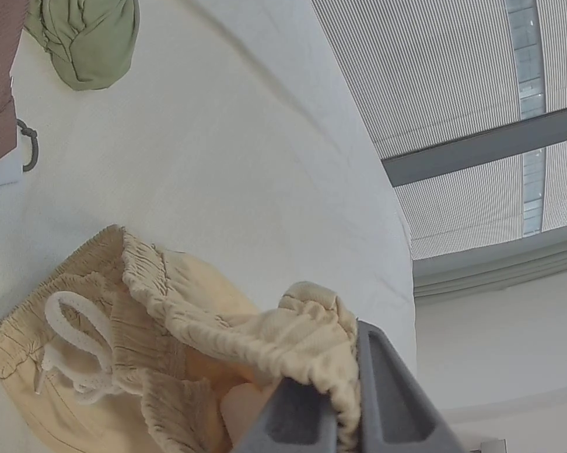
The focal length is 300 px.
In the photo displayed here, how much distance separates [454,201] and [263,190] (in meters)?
1.396

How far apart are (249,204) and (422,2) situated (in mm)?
1062

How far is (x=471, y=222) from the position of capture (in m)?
1.556

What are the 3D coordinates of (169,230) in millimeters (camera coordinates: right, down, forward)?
(-113, 6, 299)

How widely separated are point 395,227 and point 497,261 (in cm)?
86.6

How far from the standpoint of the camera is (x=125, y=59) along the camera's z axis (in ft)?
0.765

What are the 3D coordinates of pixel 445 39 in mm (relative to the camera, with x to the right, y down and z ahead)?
(627, -734, 930)

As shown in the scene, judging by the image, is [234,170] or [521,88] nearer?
[234,170]

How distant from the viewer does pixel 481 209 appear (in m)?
1.472

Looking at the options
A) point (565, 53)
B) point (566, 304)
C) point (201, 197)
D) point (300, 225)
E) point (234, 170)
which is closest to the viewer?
point (201, 197)

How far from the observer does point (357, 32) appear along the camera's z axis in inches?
39.58

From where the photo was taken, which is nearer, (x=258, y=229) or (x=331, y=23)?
(x=258, y=229)

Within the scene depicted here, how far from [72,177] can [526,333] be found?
7.316 feet

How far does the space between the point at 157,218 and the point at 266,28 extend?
1.517ft

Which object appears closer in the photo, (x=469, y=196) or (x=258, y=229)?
(x=258, y=229)

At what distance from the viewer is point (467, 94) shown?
107.7 centimetres

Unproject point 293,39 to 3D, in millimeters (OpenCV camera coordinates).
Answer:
(10, -443, 637)

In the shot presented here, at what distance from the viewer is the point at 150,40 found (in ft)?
0.944

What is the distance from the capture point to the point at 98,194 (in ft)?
0.778

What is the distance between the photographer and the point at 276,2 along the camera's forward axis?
23.26 inches

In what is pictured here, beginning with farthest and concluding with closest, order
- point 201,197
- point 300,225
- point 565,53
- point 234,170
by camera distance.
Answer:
point 565,53 → point 300,225 → point 234,170 → point 201,197

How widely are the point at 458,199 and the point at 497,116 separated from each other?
50.2 centimetres

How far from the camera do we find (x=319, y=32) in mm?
864
